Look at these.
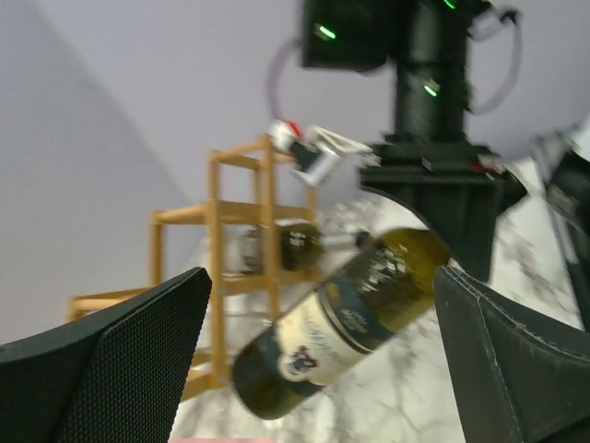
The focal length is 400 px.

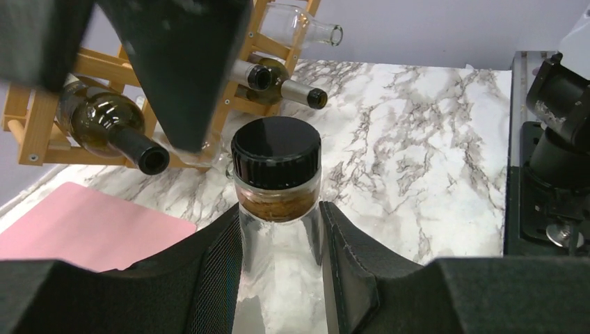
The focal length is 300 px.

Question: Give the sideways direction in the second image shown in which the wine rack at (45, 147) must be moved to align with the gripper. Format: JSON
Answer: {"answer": "right"}

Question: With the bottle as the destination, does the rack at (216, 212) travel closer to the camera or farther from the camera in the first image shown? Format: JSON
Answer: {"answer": "closer"}

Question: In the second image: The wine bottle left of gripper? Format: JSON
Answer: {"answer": true}

